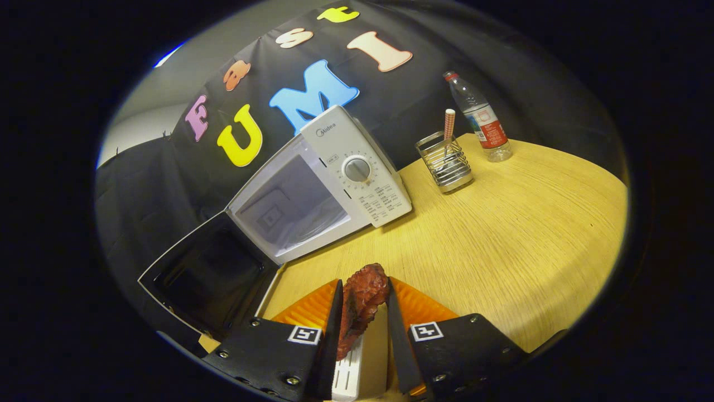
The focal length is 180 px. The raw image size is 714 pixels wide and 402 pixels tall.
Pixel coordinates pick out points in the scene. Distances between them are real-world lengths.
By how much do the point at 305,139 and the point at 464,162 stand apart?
0.814 feet

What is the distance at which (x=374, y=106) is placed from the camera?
512 millimetres

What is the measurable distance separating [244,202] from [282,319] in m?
0.340

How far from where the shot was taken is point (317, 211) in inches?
20.73

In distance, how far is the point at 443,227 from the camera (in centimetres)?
22.5

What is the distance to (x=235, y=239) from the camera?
0.331m

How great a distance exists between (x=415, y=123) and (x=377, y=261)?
18.70 inches

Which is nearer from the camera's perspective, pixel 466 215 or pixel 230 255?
pixel 466 215

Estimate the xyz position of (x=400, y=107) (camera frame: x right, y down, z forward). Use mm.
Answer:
(118, -361, 481)

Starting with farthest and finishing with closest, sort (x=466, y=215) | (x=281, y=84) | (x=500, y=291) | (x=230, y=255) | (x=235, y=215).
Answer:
(x=281, y=84) → (x=235, y=215) → (x=230, y=255) → (x=466, y=215) → (x=500, y=291)

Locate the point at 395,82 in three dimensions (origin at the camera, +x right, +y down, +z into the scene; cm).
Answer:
(10.8, -46.7, 44.8)

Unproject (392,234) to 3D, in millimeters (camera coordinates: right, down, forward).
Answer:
(48, 46, 281)

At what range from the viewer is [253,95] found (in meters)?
0.560

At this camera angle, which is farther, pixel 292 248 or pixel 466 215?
pixel 292 248

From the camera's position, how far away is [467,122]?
44.7 cm

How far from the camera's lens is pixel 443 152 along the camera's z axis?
0.256 metres

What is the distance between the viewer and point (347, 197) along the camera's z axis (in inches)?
11.70

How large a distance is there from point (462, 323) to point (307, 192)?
1.865 feet

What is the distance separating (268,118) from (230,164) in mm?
331

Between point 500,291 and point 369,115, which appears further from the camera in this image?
point 369,115

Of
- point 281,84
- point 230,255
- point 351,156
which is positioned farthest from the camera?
point 281,84

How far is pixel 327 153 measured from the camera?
24.7 centimetres

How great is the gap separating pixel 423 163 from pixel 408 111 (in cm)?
20.6
